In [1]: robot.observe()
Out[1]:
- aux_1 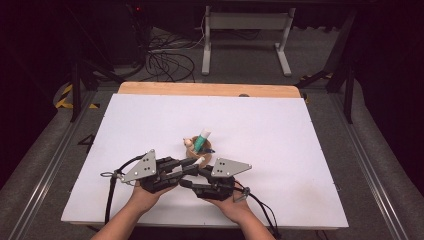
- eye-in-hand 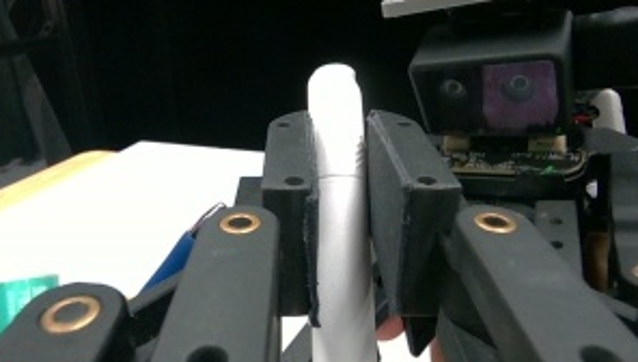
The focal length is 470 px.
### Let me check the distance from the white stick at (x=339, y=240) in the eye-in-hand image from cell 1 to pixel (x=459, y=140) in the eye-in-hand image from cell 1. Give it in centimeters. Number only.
8.0

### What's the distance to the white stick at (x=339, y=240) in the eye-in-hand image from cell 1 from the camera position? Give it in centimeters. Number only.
10.5

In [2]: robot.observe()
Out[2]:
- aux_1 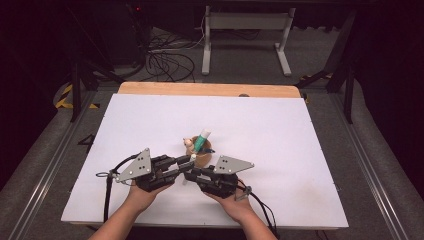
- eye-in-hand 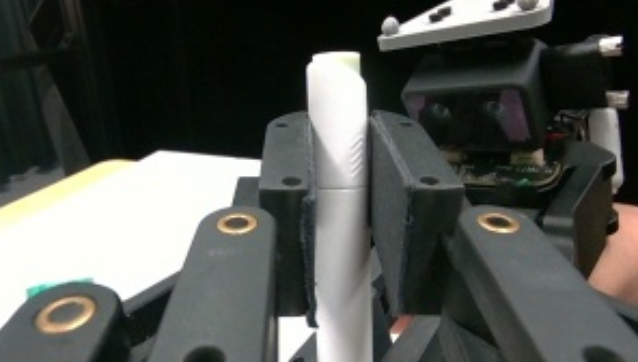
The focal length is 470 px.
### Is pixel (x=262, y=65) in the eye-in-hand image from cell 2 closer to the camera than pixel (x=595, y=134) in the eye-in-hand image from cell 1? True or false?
False

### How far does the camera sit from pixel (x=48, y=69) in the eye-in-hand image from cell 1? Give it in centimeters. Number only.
134.9

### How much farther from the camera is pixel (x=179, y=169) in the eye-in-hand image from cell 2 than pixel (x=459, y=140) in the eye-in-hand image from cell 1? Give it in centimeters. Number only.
41.8

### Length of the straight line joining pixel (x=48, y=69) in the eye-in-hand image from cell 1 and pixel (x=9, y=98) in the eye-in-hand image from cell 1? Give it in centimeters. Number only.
115.0

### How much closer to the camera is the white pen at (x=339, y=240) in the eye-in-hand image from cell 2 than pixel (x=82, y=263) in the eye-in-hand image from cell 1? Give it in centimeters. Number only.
25.4

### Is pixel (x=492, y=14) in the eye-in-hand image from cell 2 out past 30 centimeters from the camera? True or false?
False

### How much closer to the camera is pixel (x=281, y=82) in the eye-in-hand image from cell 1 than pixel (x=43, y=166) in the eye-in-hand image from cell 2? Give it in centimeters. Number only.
134.7

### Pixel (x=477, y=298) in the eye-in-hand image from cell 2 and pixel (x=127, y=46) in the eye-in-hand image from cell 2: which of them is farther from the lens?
pixel (x=127, y=46) in the eye-in-hand image from cell 2

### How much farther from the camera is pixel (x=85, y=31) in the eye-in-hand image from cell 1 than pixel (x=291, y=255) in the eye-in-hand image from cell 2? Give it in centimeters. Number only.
124.6

